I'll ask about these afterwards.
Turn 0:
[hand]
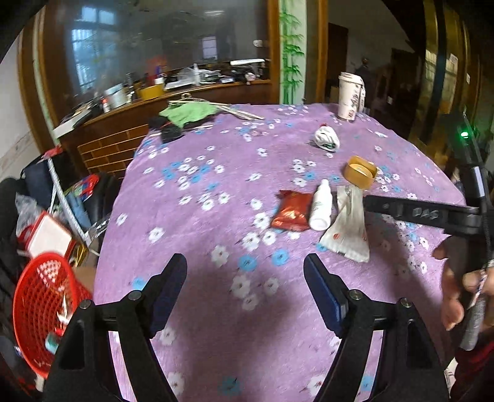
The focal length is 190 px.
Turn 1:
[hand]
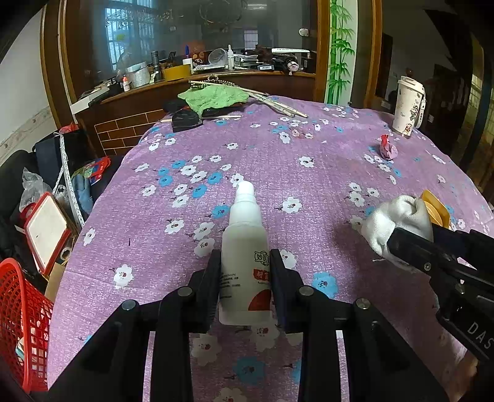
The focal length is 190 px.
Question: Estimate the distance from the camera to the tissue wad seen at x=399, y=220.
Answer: 94 millimetres

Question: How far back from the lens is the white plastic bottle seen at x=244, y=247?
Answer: 104 millimetres

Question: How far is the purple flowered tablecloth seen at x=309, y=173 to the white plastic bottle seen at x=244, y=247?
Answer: 182 millimetres

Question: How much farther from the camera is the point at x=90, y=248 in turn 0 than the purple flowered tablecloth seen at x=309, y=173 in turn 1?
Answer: 293 millimetres

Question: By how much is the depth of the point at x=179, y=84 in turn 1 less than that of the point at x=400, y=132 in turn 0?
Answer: 1283 millimetres

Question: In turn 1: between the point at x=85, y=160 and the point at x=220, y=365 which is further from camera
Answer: the point at x=85, y=160

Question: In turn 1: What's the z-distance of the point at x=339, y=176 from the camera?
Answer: 246 millimetres

